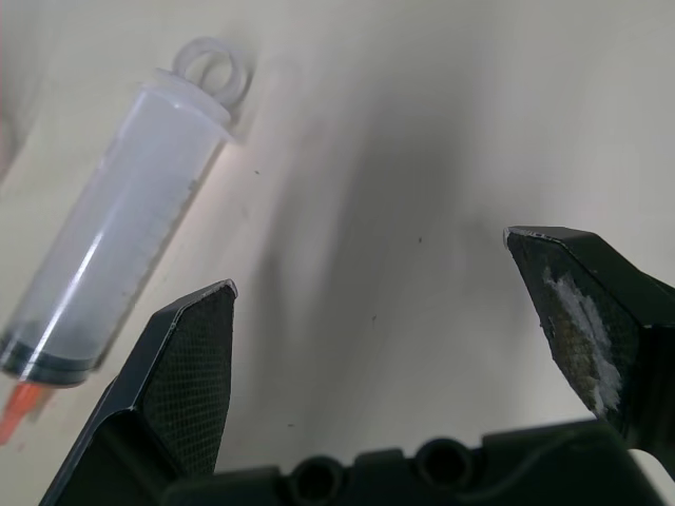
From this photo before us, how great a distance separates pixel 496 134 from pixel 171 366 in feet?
0.434

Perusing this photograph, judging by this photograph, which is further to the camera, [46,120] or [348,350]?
[46,120]

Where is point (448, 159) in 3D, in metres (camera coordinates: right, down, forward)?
(0.042, -0.034, 0.151)

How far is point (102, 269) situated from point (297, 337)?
7.7cm

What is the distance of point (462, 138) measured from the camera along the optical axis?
0.152 m

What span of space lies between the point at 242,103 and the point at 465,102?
9.2cm

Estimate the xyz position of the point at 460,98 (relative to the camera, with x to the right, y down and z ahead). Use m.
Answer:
(0.049, -0.059, 0.157)

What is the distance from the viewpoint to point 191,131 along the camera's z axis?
15.4 cm

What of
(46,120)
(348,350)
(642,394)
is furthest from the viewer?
(46,120)

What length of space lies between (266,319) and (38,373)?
84 mm

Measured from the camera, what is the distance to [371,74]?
0.169 m

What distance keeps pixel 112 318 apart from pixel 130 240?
0.032m

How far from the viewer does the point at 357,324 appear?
14.2 centimetres

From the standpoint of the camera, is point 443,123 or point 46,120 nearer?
point 443,123

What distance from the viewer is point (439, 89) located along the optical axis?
16.0cm

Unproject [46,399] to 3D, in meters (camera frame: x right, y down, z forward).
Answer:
(-0.114, 0.058, 0.165)

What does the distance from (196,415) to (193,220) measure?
10.9cm

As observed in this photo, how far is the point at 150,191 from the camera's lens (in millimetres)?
154

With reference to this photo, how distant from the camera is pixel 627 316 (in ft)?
0.200

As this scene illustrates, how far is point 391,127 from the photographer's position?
16.0 cm

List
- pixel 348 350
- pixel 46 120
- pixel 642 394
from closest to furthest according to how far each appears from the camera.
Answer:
1. pixel 642 394
2. pixel 348 350
3. pixel 46 120

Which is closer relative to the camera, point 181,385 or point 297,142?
point 181,385

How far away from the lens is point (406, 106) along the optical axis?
0.529 feet
